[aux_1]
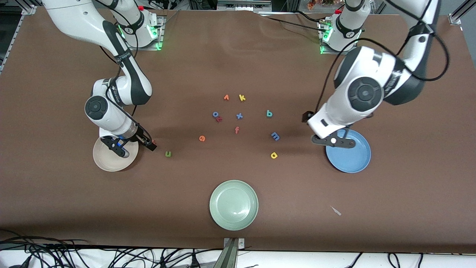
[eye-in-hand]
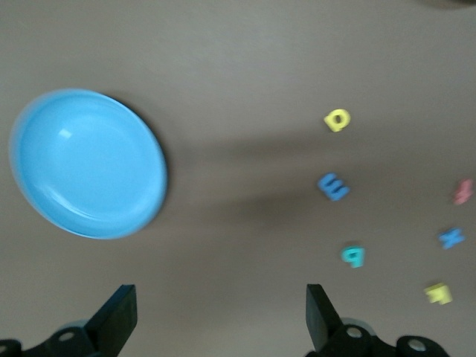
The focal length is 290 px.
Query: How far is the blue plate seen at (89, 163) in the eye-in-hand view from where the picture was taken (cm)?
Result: Close to 38.8 cm.
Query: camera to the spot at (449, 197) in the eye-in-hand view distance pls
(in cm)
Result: It's about 39.2 cm away.
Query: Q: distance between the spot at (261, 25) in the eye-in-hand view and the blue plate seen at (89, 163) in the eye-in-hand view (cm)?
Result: Around 28.5 cm.
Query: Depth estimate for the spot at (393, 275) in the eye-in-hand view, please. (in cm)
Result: About 43.1 cm.
